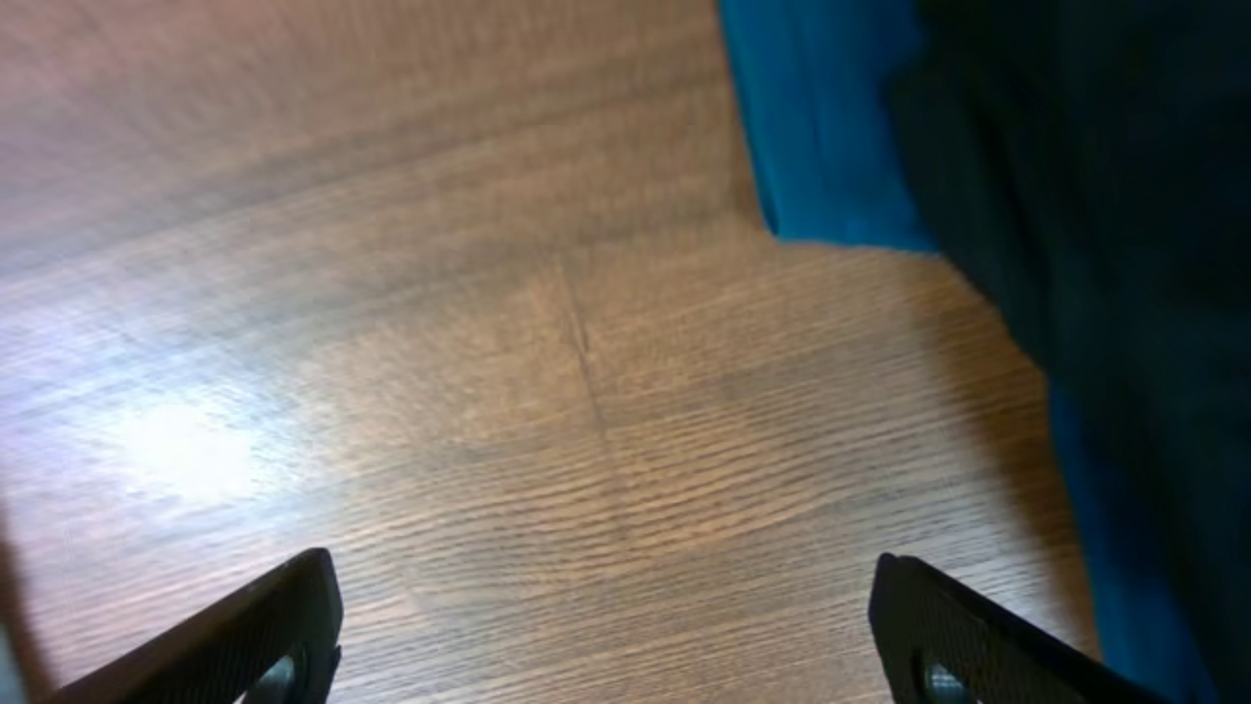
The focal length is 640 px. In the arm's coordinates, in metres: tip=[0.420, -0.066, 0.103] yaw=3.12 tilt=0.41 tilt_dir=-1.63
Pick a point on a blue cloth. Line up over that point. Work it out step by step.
Blue cloth: pixel (818, 49)
Spot straight below the gripper: (616, 451)
Gap right in the image ~ 0.061 m
Gap up in the image ~ 0.125 m
Image right, in the arm's axes = (cos(yaw), sin(yaw)) = (cos(3.12), sin(3.12)) = (-1.000, 0.022)
Image up, in the arm's axes = (-sin(yaw), cos(yaw)) = (-0.022, -1.000)
Move = gap right * image right + gap up * image up = 0.061 * (-1.000, 0.022) + 0.125 * (-0.022, -1.000) = (-0.064, -0.124) m
Goal = tip + move = (0.420, -0.066) + (-0.064, -0.124) = (0.356, -0.190) m
Distance to move = sqrt((-0.064)**2 + (-0.124)**2) = 0.140 m
Lined up to begin with (within 0.02 m)? 0.140 >= 0.02, so no
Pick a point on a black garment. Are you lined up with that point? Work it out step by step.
Black garment: pixel (1070, 104)
Spot straight below the gripper: (616, 451)
Gap right in the image ~ 0.110 m
Gap up in the image ~ 0.094 m
Image right, in the arm's axes = (cos(yaw), sin(yaw)) = (cos(3.12), sin(3.12)) = (-1.000, 0.022)
Image up, in the arm's axes = (-sin(yaw), cos(yaw)) = (-0.022, -1.000)
Move = gap right * image right + gap up * image up = 0.110 * (-1.000, 0.022) + 0.094 * (-0.022, -1.000) = (-0.112, -0.092) m
Goal = tip + move = (0.420, -0.066) + (-0.112, -0.092) = (0.308, -0.158) m
Distance to move = sqrt((-0.112)**2 + (-0.092)**2) = 0.145 m
Lined up (within 0.02 m)? 0.145 >= 0.02, so no
